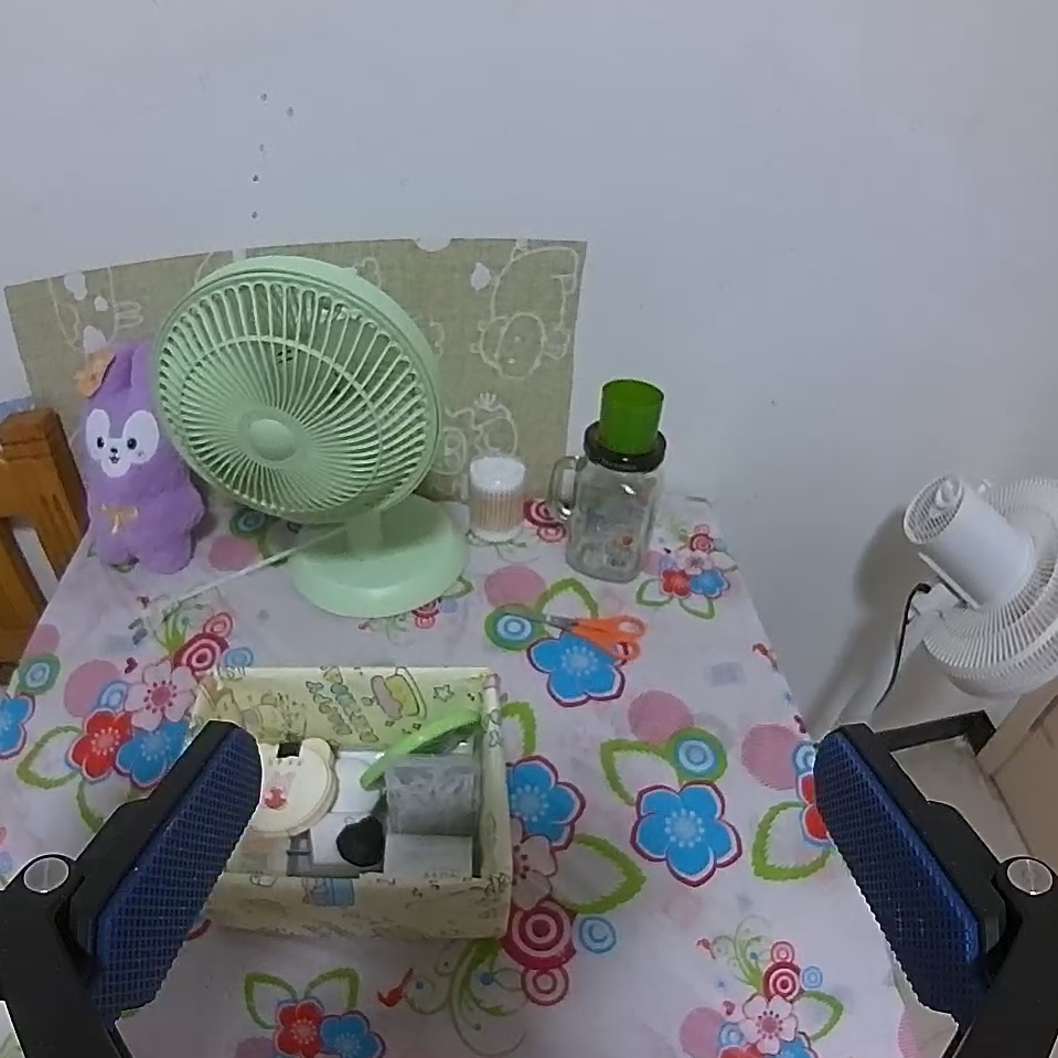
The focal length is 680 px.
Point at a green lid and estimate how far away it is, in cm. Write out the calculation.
Position in the image: (629, 401)
Endpoints: (623, 455), (634, 379)
Span in the image = sqrt((634 - 623)**2 + (455 - 379)**2) = 77 px
True span ~ 6.4 cm
Depth = focal length * true span / span in the image = 680 * 6.4 / 77 = 56.5 cm
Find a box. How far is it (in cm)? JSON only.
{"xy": [279, 705], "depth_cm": 43.2}
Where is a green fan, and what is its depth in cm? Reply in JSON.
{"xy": [292, 381], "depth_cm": 39.5}
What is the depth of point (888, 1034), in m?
0.313
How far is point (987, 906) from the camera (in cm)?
5.8
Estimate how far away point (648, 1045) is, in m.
0.322
